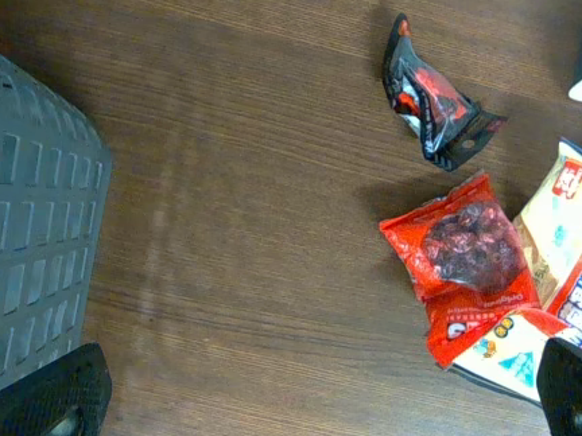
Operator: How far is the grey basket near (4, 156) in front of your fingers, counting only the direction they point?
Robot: That'd be 0.137 metres.
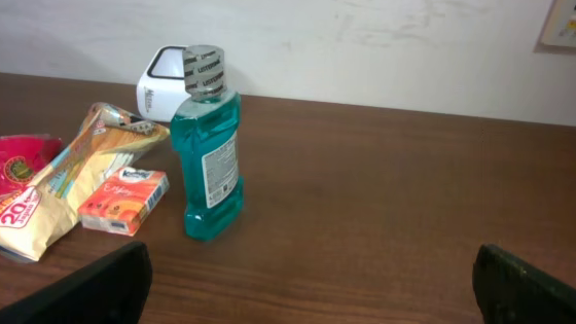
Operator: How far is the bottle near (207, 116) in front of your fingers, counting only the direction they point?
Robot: That'd be 0.173 metres.
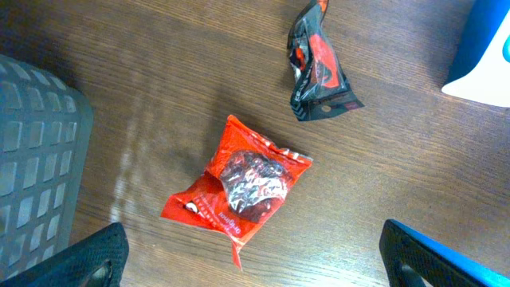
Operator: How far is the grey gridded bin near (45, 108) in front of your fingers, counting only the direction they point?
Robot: That'd be 0.147 metres.
